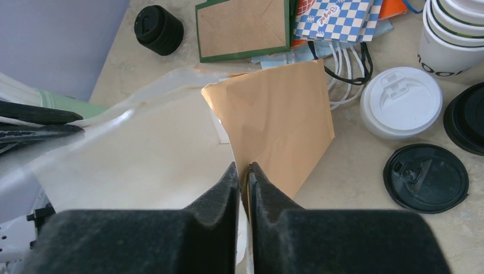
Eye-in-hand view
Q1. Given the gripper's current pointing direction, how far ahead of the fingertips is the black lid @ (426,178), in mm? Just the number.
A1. 74

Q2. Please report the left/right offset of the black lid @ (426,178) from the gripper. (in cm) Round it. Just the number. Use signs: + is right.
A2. 23

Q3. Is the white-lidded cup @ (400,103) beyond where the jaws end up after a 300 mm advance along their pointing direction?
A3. No

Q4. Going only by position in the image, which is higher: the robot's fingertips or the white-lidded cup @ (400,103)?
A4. The white-lidded cup @ (400,103)

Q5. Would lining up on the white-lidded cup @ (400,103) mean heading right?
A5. Yes

